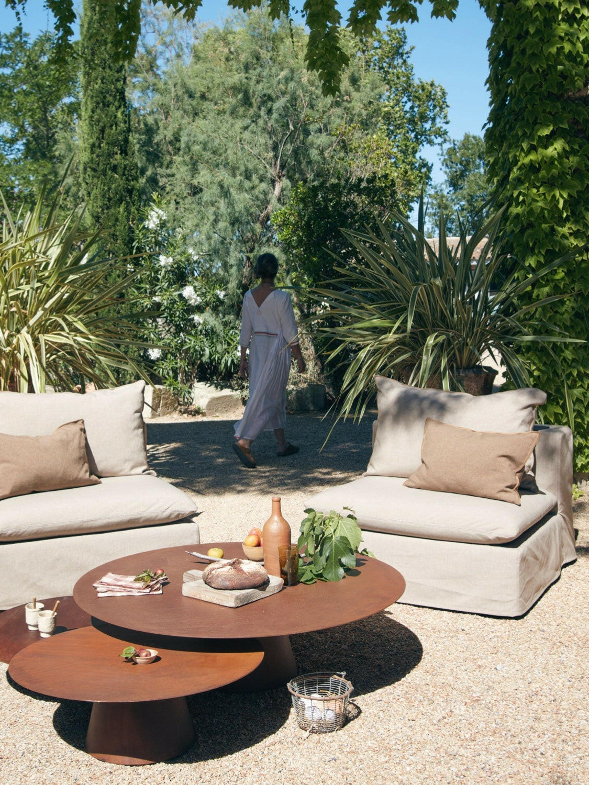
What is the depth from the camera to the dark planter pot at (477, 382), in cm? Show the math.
Edges: (457, 372), (497, 372)
Actual size across the line of sight ~ 25.7 cm
Size in the image = 497 - 457 = 40 px
Focal length ~ 800 px
Distance = focal length * actual size / size in the image = 800 * 25.7 / 40 = 514.0 cm
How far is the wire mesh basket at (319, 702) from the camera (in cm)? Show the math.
Edges: (287, 688), (353, 688)
Actual size across the line of sight ~ 19.9 cm
Size in the image = 353 - 287 = 66 px
Distance = focal length * actual size / size in the image = 800 * 19.9 / 66 = 241.2 cm
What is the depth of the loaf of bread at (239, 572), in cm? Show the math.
Edges: (202, 577), (268, 574)
Actual size across the line of sight ~ 21.7 cm
Size in the image = sqrt((268 - 202)**2 + (577 - 574)**2) = 66 px
Distance = focal length * actual size / size in the image = 800 * 21.7 / 66 = 263.0 cm
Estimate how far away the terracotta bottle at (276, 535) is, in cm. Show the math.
Edges: (276, 495), (276, 576)
Actual size across the line of sight ~ 27.4 cm
Size in the image = 576 - 495 = 81 px
Distance = focal length * actual size / size in the image = 800 * 27.4 / 81 = 270.6 cm
